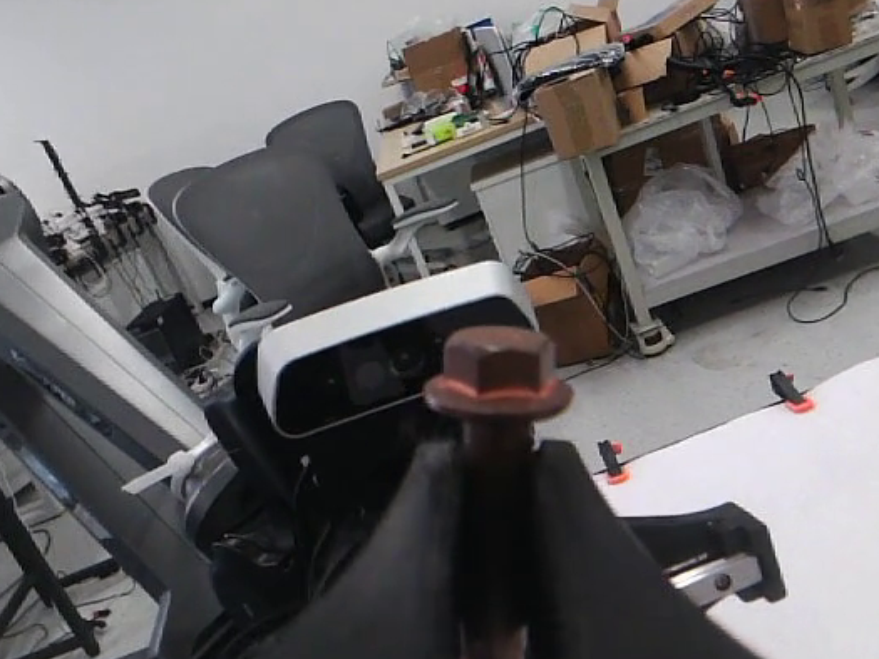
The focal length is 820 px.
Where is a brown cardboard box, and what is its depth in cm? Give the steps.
Position in the image: (436, 62)
Edge pixels: (409, 73), (466, 54)
Size in the image = sqrt((466 - 409)^2 + (73 - 54)^2) = 60 px
True size ≈ 26.1 cm
Depth = focal length * true size / size in the image = 820 * 26.1 / 60 = 356.7 cm
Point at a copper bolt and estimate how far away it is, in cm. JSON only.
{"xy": [498, 382], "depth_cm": 10.1}
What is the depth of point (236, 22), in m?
3.600
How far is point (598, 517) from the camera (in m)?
0.092
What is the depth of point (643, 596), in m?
0.078
